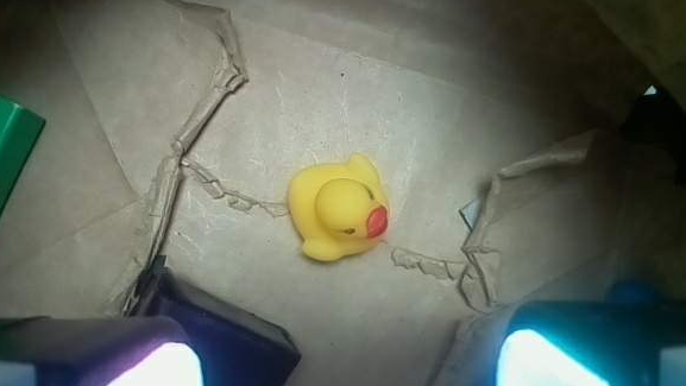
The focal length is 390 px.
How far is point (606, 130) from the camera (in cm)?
13.9
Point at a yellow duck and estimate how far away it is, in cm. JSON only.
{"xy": [338, 201], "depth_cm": 11.1}
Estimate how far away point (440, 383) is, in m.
0.130
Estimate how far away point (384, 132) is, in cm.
13.9
